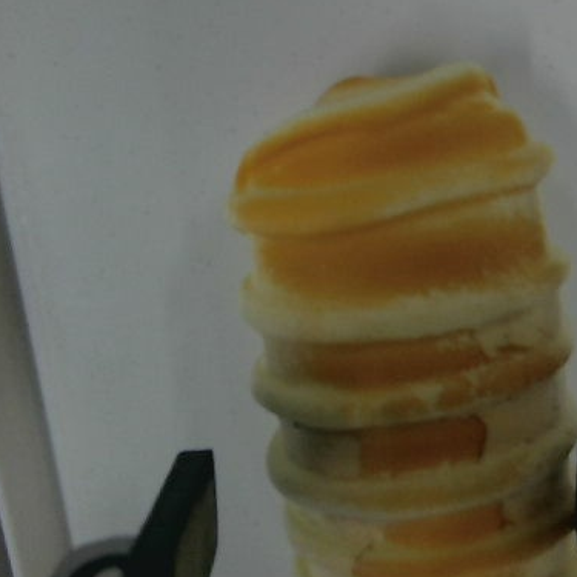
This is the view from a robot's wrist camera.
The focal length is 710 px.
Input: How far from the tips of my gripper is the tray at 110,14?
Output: That's about 122 millimetres.
